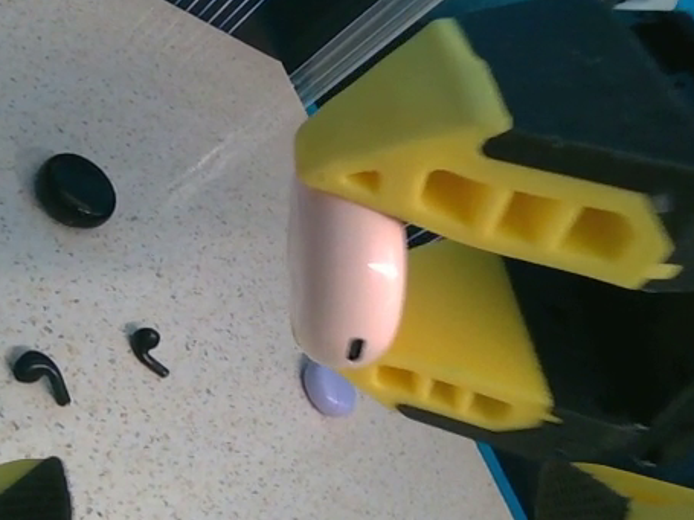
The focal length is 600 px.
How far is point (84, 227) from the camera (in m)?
0.36
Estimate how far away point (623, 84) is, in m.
0.10
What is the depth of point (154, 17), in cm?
58.5
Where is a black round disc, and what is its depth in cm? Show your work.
Location: (77, 195)
Endpoints: (41, 169), (110, 215)
Apparent size = sqrt((110 - 41)^2 + (215 - 169)^2) = 83 px
Real size: about 4.6 cm
Depth = focal length * real size / apparent size = 600 * 4.6 / 83 = 33.3 cm
